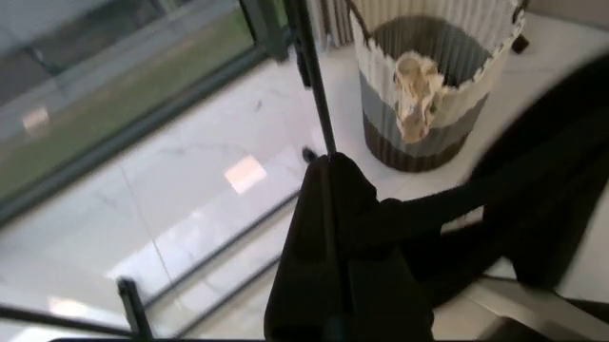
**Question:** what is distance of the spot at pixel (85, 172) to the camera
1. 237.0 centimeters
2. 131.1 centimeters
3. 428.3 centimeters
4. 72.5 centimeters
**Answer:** 2

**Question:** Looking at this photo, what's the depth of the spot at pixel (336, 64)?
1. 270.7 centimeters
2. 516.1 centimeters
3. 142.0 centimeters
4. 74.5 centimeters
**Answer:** 3

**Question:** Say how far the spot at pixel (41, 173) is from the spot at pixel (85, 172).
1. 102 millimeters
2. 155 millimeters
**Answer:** 2

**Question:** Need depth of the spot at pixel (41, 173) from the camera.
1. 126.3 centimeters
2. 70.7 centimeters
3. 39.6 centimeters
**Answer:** 1

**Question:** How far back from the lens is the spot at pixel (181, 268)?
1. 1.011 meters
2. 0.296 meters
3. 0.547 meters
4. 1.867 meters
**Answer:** 1

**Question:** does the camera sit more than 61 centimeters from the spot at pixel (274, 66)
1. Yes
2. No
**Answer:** 1

